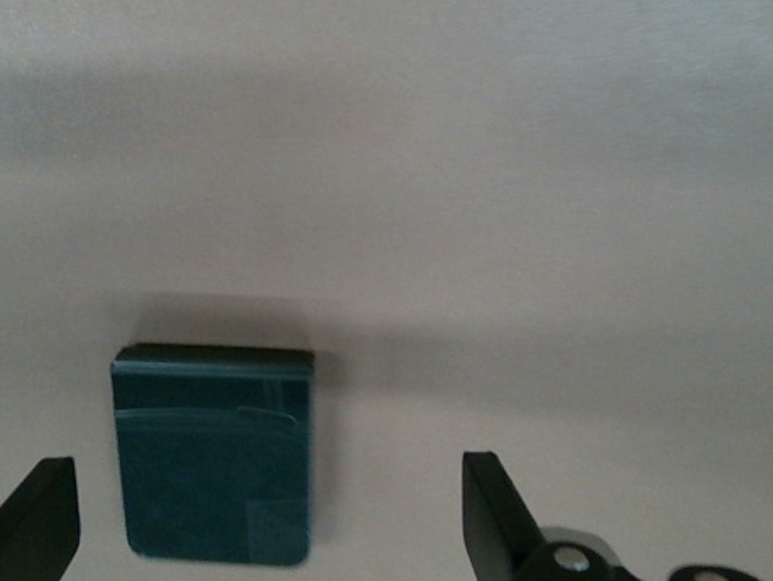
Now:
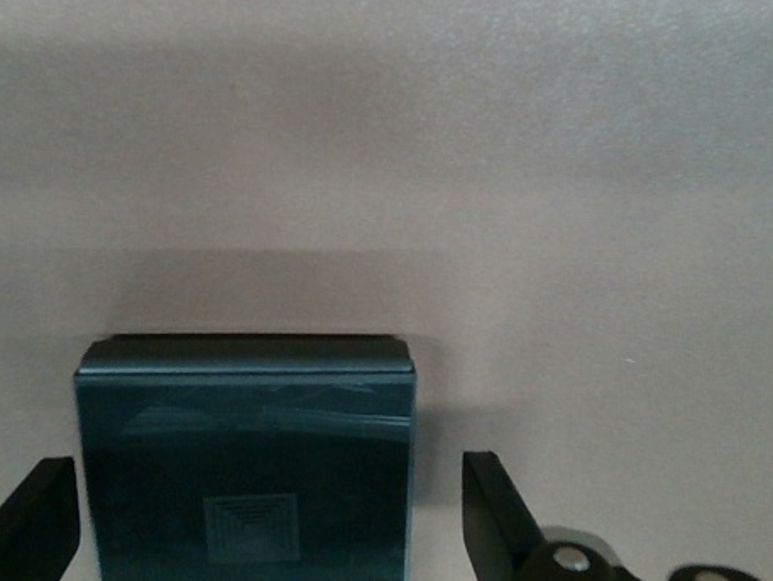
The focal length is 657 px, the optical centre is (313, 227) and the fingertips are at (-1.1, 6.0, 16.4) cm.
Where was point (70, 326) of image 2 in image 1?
[105, 333]
